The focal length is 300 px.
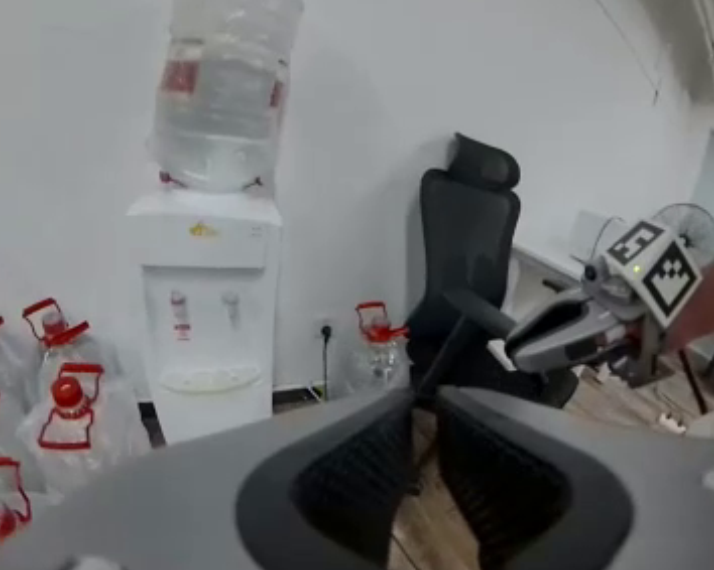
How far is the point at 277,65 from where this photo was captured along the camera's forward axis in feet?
1.713

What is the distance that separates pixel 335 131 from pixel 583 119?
4.439ft

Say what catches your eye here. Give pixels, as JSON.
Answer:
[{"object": "clear bottle", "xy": [222, 65]}]

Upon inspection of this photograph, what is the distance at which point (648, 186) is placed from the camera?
173.2 centimetres

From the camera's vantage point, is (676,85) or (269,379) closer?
(269,379)

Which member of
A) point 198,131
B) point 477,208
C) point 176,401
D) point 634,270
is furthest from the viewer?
point 477,208

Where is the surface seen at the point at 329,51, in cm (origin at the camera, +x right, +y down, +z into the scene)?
(-10.3, -64.7, 71.7)

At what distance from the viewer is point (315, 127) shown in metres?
0.812

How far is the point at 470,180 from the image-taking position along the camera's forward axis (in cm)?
98.7

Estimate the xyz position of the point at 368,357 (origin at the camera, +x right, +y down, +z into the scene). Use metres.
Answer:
(0.031, 0.229, 0.961)

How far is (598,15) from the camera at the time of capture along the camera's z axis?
0.883 m

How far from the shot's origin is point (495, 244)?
3.582ft

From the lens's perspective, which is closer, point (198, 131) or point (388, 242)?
point (198, 131)

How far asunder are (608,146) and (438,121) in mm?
1316

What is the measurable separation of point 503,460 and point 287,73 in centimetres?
74.7

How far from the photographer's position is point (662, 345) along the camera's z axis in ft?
0.674

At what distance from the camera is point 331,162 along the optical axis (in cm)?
87.5

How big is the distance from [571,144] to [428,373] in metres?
1.359
